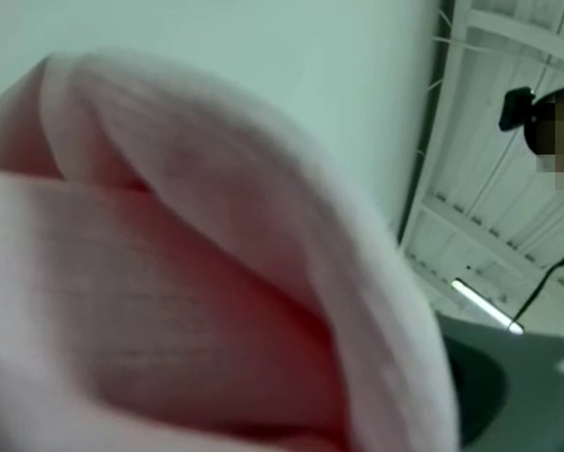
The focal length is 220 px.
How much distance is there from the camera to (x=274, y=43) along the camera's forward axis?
0.628 meters

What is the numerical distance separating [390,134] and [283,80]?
1.018m

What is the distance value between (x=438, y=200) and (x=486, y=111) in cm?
127.8

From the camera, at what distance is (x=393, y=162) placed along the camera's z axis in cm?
168.5

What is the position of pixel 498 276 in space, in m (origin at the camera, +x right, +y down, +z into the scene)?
(2.813, 0.777, 2.086)

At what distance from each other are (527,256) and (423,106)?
2035 mm

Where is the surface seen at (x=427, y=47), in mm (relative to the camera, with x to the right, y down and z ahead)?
(891, -1164, 962)

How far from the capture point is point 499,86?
2.890ft

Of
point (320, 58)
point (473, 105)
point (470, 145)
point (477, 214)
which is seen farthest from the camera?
point (477, 214)

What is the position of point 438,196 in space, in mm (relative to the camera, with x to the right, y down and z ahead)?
(1830, -324, 2193)

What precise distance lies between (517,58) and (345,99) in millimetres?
1242

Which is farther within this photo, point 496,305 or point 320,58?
point 496,305

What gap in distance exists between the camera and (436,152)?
1624 mm

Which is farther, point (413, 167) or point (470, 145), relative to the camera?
point (413, 167)

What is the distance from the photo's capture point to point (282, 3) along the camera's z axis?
53.5 cm

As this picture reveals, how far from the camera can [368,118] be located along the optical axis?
1138mm

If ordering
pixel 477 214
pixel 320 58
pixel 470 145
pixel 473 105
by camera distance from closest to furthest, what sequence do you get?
pixel 320 58
pixel 473 105
pixel 470 145
pixel 477 214

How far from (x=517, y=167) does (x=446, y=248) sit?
1846mm

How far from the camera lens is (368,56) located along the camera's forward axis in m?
0.840

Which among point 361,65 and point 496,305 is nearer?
point 361,65

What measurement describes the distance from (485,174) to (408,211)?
1.410 m

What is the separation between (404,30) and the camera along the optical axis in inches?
31.56

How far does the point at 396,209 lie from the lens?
2514mm
